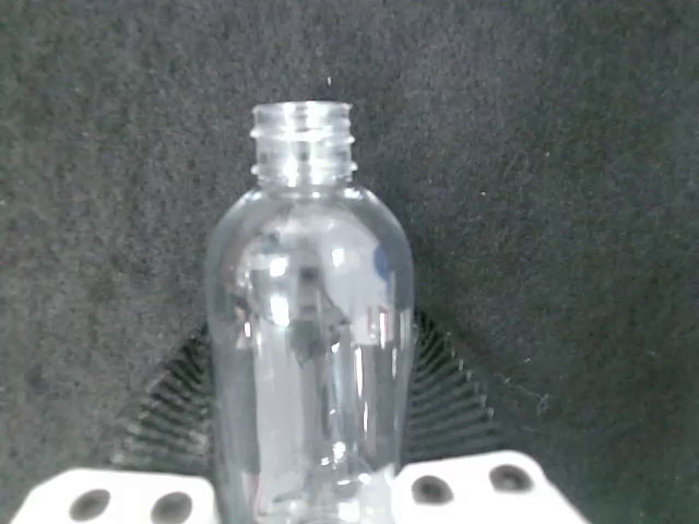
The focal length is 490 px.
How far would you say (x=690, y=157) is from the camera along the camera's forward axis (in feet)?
0.405

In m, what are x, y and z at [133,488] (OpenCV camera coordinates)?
(-0.037, 0.042, 0.089)

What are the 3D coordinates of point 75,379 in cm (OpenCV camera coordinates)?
(-6.7, 3.1, 12.5)

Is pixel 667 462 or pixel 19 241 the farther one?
pixel 667 462

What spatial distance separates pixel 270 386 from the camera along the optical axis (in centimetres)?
12.2

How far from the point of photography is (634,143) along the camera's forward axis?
122 millimetres

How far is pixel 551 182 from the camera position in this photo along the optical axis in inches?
4.83

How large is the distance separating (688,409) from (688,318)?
2.8 cm

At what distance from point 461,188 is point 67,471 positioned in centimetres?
12.5

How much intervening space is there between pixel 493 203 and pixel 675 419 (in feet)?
0.272

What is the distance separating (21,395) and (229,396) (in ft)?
0.172

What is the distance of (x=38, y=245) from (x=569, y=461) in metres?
0.149

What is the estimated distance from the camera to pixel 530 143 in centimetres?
12.0

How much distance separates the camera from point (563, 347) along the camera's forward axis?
13.2 cm

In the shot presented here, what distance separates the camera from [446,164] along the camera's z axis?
12.0 cm

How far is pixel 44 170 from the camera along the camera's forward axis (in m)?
0.114

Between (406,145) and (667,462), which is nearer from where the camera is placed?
(406,145)

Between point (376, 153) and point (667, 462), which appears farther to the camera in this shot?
point (667, 462)

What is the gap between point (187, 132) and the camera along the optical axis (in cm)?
11.4

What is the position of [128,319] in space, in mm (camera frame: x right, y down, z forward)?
(-53, 16, 122)

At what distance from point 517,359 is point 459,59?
77 mm
